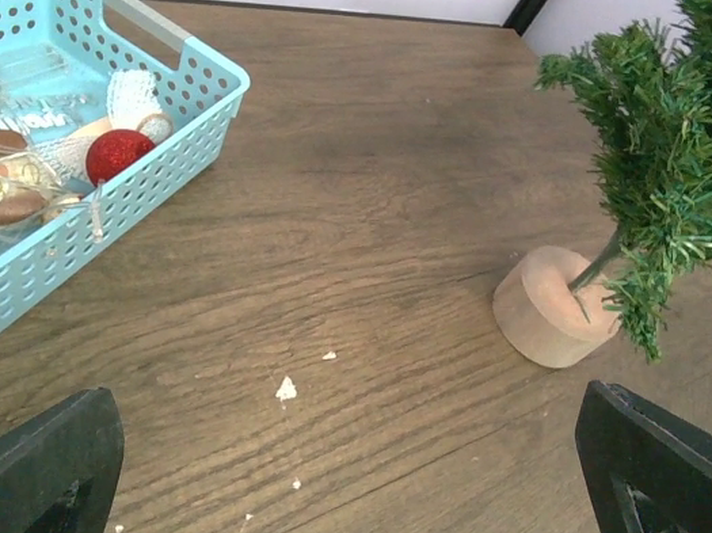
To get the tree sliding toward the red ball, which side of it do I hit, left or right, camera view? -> right
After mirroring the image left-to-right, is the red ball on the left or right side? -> right
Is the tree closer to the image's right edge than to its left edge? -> yes
